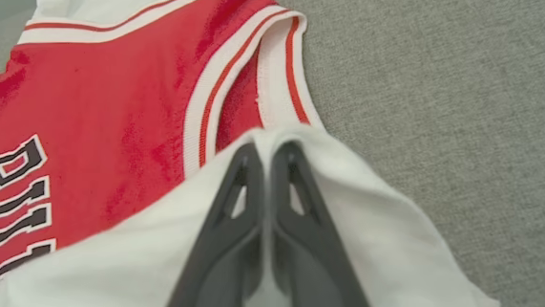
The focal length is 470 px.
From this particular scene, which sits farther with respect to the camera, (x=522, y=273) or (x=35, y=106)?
(x=35, y=106)

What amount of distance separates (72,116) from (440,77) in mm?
171

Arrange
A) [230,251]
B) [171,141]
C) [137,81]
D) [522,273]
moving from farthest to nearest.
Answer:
[137,81], [171,141], [522,273], [230,251]

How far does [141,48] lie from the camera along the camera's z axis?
240 millimetres

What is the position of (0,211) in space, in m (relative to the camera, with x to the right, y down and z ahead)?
(-0.122, 0.026, 0.206)

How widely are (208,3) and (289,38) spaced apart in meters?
0.051

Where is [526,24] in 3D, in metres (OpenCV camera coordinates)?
(0.103, -0.052, 0.191)

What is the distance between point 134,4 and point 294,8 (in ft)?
0.352

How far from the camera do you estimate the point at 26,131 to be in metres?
0.233

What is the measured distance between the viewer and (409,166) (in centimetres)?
17.2

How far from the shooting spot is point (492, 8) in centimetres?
20.1

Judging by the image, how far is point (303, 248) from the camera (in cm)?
7.5

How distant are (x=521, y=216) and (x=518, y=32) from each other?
81 millimetres

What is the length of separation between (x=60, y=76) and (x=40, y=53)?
29mm

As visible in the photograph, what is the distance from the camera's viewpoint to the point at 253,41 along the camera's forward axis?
0.212 meters

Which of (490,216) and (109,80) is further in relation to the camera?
(109,80)

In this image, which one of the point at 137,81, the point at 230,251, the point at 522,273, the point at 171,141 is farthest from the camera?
the point at 137,81

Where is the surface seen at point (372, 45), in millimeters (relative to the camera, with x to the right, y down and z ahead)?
(44, -48, 208)

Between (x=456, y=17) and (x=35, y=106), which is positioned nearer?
(x=456, y=17)

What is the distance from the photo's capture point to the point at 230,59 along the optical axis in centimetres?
20.9

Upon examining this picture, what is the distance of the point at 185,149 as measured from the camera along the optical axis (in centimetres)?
19.0

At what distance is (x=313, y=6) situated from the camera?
0.772ft

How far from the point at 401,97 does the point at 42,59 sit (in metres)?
0.199
